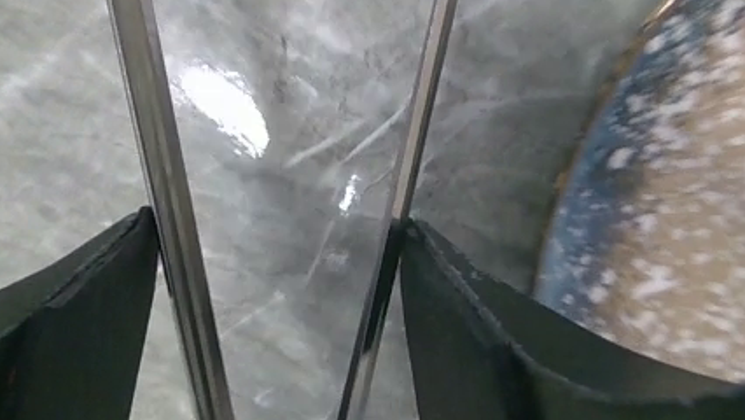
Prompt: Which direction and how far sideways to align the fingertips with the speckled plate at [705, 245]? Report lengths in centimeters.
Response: right: 10

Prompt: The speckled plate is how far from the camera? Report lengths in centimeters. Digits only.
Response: 16

